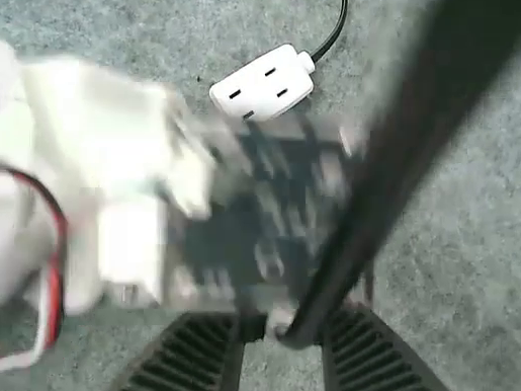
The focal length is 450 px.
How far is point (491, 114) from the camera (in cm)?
27.4
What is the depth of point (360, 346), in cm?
10.0
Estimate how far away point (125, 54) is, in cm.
25.1
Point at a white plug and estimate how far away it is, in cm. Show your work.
Position in the image: (275, 82)
Opposite edges: (225, 113), (312, 59)
Apparent size = sqrt((312 - 225)^2 + (113 - 59)^2) = 102 px
Actual size ≈ 5.6 cm
Depth = focal length * actual size / apparent size = 450 * 5.6 / 102 = 24.7 cm
